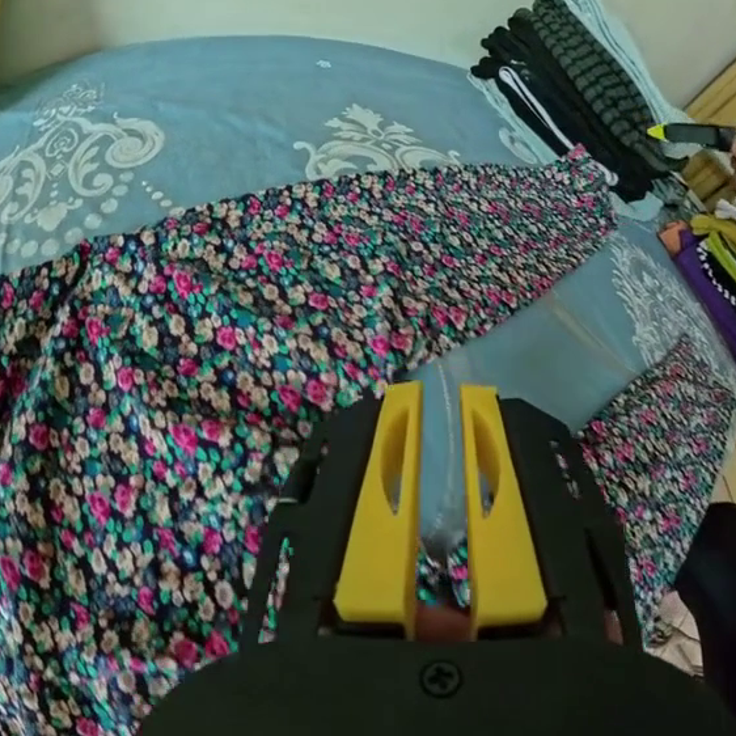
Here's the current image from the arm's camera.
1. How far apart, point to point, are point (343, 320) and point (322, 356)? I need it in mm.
40 mm
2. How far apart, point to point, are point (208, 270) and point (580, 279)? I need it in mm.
456 mm
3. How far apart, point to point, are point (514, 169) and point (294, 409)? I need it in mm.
534 mm
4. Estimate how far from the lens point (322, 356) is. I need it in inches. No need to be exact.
11 in
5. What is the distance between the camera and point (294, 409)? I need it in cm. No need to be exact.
26 cm
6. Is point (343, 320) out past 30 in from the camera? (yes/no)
no
